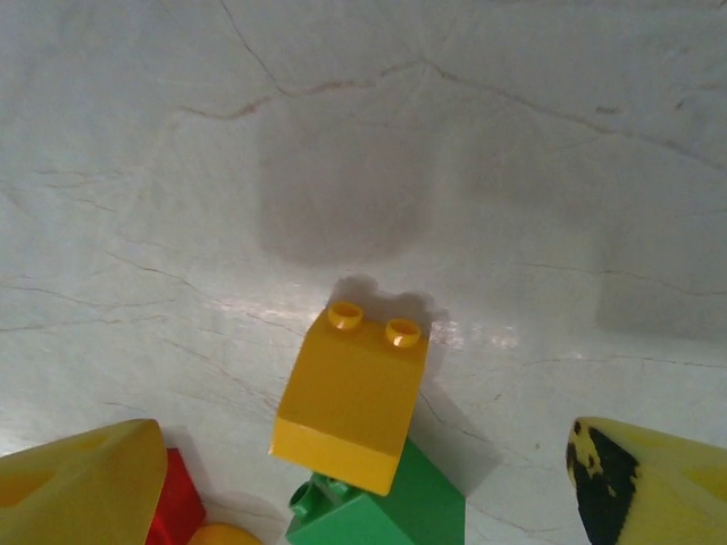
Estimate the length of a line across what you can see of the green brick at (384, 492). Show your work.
Actual size ~ 5.1 cm
Edges: (295, 492), (460, 492)
Size in pixels = 460 - 295 = 165 px
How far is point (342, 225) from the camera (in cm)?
12.1
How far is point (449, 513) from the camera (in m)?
0.13
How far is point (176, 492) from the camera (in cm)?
16.0
